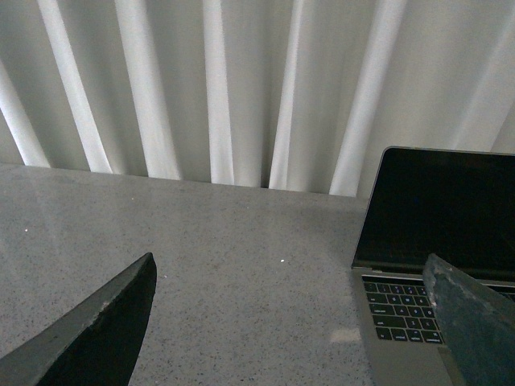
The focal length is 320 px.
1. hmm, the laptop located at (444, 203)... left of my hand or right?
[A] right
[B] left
A
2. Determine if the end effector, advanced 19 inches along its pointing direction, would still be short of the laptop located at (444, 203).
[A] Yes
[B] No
B
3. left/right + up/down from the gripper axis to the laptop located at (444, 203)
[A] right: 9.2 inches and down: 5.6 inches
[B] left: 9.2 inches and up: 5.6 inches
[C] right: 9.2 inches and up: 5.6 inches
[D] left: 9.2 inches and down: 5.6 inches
A
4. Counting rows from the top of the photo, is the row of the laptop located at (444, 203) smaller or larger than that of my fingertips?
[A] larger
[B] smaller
B
